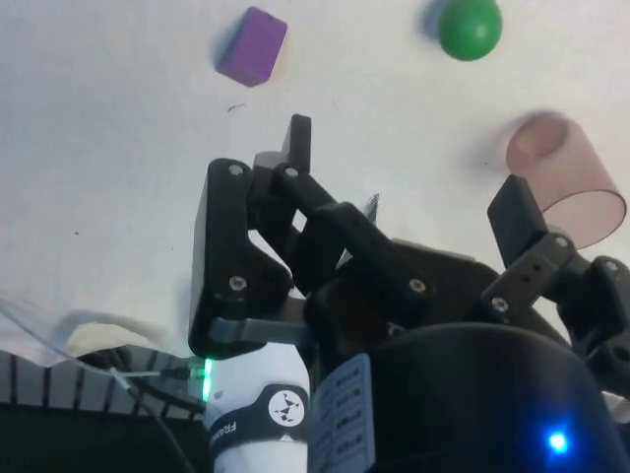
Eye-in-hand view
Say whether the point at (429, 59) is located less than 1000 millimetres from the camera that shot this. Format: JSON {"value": true}
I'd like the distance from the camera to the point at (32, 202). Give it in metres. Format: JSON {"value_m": 0.533}
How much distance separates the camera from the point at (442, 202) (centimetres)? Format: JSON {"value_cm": 56.1}
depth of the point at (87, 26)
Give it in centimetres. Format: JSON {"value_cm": 41.3}
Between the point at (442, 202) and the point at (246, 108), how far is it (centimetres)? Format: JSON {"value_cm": 20.6}
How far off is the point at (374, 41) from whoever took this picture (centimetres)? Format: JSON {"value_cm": 43.3}
